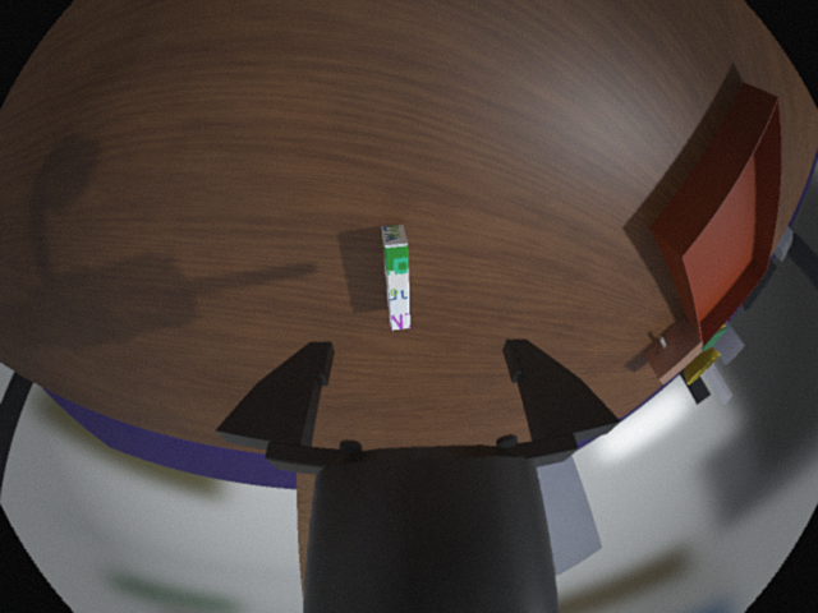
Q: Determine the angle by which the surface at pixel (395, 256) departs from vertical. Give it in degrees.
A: 90
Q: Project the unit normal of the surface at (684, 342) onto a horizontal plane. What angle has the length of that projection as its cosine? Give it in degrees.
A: 0
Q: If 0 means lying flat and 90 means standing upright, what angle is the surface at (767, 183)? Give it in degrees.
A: 90
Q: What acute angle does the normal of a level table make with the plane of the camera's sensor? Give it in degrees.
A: 45
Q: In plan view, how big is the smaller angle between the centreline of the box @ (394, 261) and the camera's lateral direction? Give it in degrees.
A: 89
